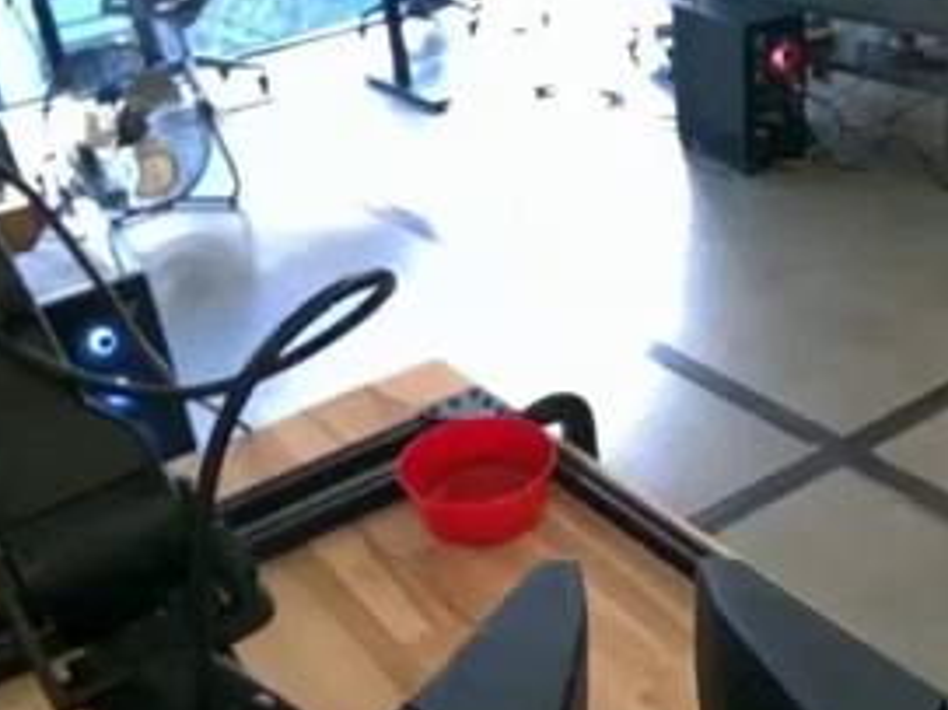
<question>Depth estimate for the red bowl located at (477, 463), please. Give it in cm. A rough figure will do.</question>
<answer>About 91 cm</answer>
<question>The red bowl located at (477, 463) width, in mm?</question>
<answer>About 114 mm</answer>
